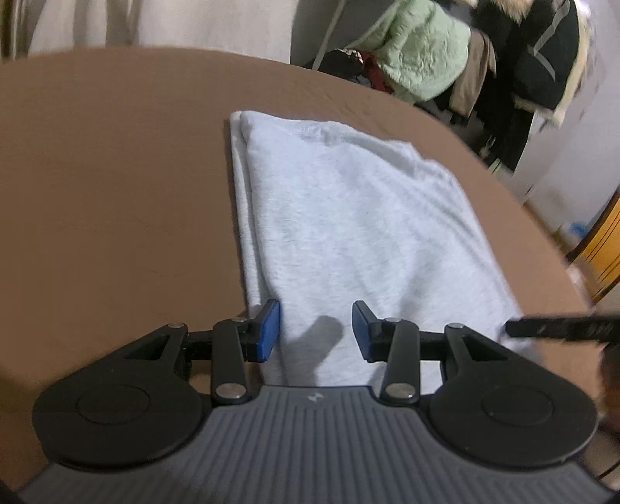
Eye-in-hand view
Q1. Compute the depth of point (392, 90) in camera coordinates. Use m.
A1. 1.043

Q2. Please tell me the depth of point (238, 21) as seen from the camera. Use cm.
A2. 59.5

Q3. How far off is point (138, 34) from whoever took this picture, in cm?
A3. 47.8

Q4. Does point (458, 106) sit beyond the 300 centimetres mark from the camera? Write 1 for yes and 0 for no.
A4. 0

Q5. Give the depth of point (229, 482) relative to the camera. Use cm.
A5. 3.9

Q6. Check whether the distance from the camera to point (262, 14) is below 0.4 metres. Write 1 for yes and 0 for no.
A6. 0

